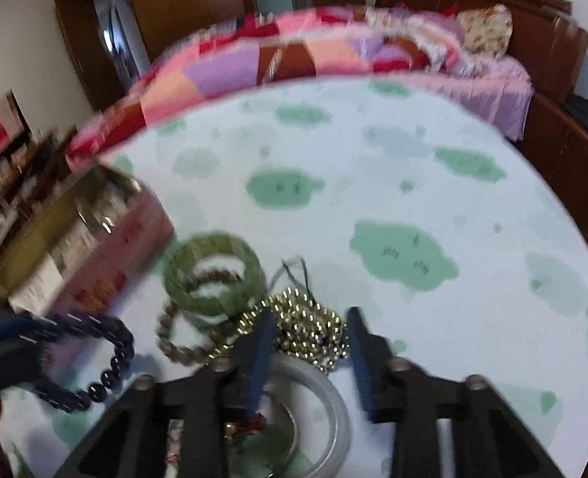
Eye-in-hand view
What's the z-distance of the surface at <496, 156> from the camera (centimeters)? Leave out the unit. -> 19.0
Please determine whether the surface at <354, 142> is closer to the camera than the surface at <234, 364>. (yes/no) -> No.
Check which of the surface at <282, 214> and the surface at <332, 105> is farther from the camera. -> surface at <332, 105>
